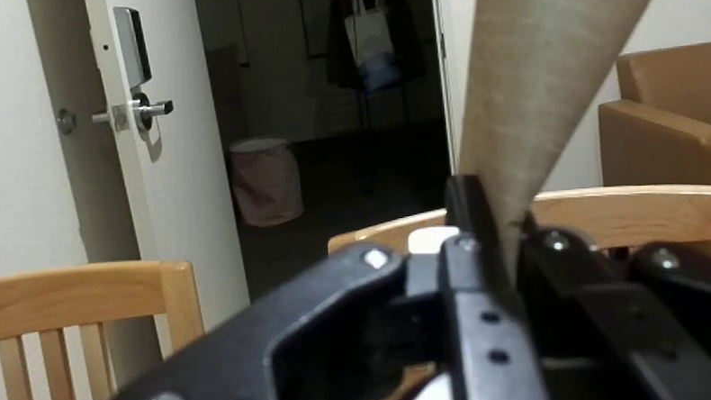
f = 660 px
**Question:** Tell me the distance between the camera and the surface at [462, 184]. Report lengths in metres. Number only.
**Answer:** 0.16

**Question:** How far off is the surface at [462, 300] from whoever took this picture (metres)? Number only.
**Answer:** 0.10

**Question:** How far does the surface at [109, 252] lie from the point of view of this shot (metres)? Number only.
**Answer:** 1.66

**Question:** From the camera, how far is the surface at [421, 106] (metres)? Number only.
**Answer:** 4.62

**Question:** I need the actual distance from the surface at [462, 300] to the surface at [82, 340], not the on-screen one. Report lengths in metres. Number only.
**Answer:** 0.76

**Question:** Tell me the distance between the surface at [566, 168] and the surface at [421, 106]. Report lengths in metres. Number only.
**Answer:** 2.04

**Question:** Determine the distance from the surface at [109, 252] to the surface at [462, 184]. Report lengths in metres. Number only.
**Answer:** 1.64

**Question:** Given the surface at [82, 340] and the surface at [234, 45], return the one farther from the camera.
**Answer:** surface at [234, 45]

